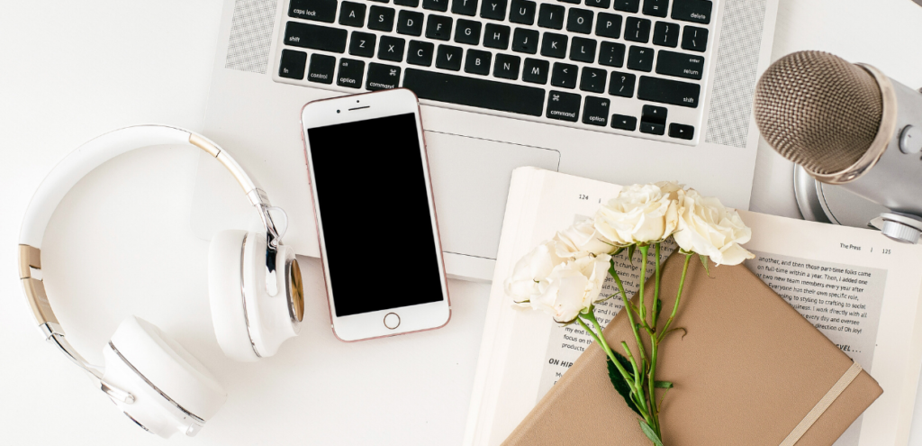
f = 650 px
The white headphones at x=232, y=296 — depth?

Looks like 386 mm.

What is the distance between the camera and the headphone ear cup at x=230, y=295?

It's about 385 mm away.

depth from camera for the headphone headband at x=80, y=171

That's 427 mm.

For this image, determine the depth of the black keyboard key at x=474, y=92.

The depth is 434 mm.

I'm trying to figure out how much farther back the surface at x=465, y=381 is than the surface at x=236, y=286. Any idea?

The gap is 60 mm.

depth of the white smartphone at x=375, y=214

That's 446 mm.

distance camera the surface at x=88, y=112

Roughly 460 mm from the viewpoint.

